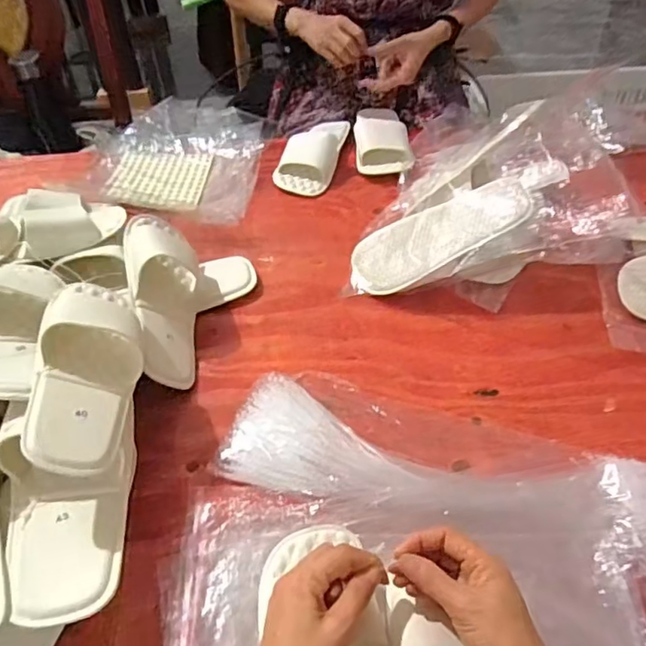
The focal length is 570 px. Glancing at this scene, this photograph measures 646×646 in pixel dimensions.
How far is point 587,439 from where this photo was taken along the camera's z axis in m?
0.598

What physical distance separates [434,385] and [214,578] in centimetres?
31.0

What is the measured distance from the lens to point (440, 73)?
110.1 cm

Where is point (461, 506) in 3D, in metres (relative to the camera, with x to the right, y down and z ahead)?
(0.129, 0.170, 0.530)

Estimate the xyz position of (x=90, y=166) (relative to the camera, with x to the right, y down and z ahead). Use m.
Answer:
(-0.402, -0.271, 0.989)

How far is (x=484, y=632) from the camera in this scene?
1.261 feet

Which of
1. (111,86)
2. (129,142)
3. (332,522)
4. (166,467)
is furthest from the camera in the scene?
(111,86)

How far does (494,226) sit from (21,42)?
1.044m

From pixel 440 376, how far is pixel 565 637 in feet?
0.932

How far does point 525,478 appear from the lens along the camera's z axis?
54.9cm

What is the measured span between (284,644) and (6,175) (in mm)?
931

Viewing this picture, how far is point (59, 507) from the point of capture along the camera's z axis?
1.624ft

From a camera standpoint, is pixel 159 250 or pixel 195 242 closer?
pixel 159 250

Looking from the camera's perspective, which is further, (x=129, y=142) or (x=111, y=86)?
(x=111, y=86)

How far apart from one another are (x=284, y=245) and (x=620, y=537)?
54.8cm

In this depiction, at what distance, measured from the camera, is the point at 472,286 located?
74.6 cm

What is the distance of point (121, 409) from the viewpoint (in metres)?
0.529

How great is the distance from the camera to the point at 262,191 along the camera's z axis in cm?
91.1

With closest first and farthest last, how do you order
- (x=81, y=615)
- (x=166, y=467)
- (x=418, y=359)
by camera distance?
(x=81, y=615) < (x=166, y=467) < (x=418, y=359)

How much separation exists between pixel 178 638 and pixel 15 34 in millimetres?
1183

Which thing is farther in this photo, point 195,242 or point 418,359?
point 195,242

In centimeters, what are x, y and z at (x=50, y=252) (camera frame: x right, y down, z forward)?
(-32.5, -8.4, 68.0)

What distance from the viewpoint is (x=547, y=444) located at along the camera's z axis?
590 millimetres
